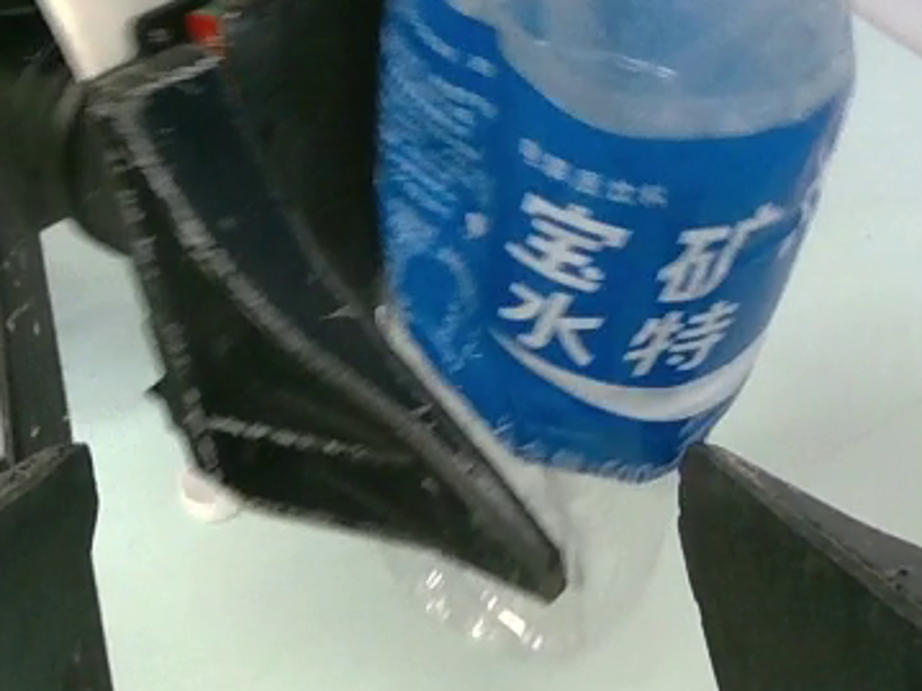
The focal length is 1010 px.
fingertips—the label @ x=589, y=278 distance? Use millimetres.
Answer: approximately 45 millimetres
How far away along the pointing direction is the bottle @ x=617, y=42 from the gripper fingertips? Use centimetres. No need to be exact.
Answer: approximately 1 centimetre
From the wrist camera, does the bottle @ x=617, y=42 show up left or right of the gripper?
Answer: right
